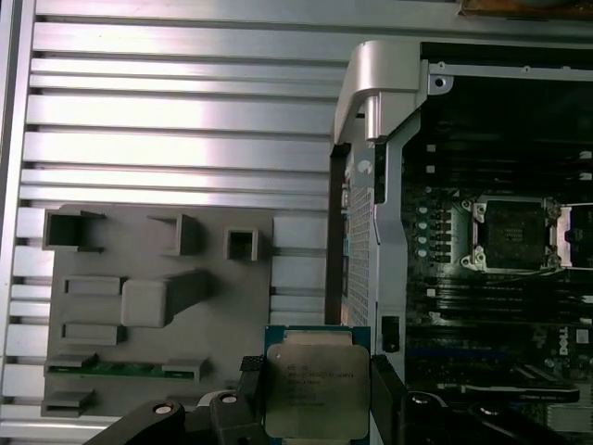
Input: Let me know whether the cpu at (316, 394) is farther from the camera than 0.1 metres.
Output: yes
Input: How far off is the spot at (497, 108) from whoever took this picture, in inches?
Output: It's about 10.6 inches away.
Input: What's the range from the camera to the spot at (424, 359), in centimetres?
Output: The spot at (424, 359) sits about 32.6 centimetres away.
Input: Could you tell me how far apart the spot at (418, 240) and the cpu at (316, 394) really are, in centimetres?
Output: Estimated: 23.4 centimetres.
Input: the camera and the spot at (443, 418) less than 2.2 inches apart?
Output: no
